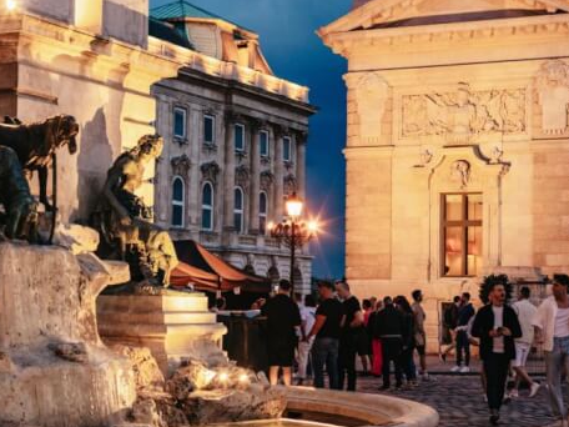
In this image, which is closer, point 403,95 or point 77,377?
point 77,377

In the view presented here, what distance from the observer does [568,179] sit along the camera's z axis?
40.2 m

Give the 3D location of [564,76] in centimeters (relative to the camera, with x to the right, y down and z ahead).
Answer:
(842, -411, 4032)

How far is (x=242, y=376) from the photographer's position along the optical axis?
13327 mm

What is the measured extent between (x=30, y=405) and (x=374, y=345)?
658 inches

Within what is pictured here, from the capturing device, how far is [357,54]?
4344 centimetres

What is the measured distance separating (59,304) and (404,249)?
32192 mm

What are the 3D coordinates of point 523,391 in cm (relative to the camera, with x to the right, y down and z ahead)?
(391, 291, 2193)

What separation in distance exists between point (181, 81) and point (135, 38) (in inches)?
2138

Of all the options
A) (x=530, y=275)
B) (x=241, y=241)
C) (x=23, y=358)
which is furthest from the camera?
(x=241, y=241)

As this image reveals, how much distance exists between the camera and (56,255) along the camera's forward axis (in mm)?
10781

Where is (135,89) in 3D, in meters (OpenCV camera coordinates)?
(-1.70, -1.42, 15.31)

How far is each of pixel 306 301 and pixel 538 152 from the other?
17149 millimetres

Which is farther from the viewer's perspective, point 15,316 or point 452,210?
point 452,210

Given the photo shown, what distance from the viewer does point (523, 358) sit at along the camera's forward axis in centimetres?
2059

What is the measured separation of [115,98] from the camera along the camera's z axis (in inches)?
588

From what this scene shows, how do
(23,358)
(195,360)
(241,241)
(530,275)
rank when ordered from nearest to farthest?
(23,358)
(195,360)
(530,275)
(241,241)

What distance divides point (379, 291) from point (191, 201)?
30449 millimetres

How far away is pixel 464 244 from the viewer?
4226 cm

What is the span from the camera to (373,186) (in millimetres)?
43053

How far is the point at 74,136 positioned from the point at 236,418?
10.2ft

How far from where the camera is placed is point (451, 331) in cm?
3520

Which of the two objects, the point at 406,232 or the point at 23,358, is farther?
the point at 406,232
